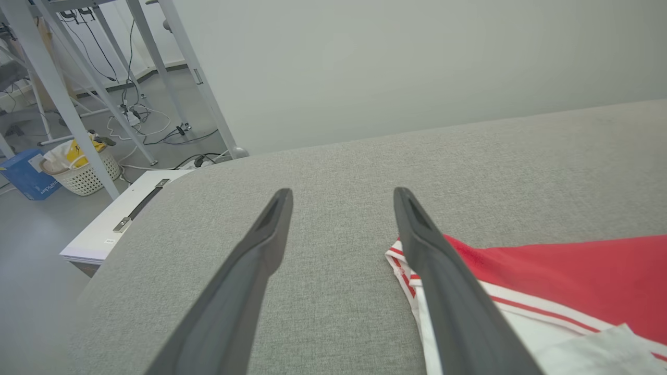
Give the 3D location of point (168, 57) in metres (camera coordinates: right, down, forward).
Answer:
(-1.680, -1.234, 2.529)

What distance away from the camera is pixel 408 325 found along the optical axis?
19.0 centimetres

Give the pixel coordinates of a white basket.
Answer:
(84, 174)

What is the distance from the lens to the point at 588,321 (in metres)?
0.159

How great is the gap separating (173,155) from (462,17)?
1354 millimetres

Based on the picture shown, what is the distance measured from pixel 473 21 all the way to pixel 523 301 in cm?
52.8

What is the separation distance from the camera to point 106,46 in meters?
1.996

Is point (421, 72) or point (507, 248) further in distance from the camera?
point (421, 72)

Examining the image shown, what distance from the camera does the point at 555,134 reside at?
34.6cm

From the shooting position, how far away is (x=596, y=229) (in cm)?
22.0

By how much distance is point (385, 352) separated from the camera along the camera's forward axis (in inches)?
7.09

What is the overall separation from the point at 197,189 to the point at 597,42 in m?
0.836

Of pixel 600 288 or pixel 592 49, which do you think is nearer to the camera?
pixel 600 288

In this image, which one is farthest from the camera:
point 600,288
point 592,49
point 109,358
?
point 592,49

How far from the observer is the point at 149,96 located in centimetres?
219.0

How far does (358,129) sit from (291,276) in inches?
19.15

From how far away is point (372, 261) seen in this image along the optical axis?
23.4cm

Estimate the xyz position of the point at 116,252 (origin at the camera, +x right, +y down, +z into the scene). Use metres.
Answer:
(-0.288, 0.100, 0.326)

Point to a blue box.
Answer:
(24, 174)
